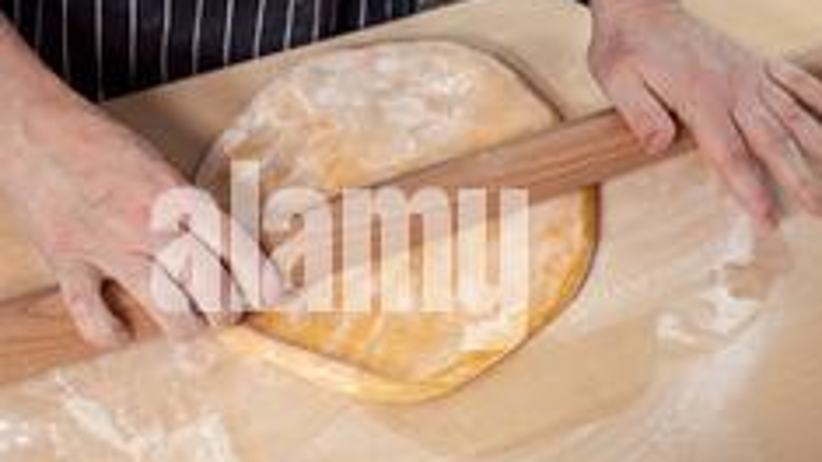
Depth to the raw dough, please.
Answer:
144 cm.
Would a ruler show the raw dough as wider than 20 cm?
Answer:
Yes.
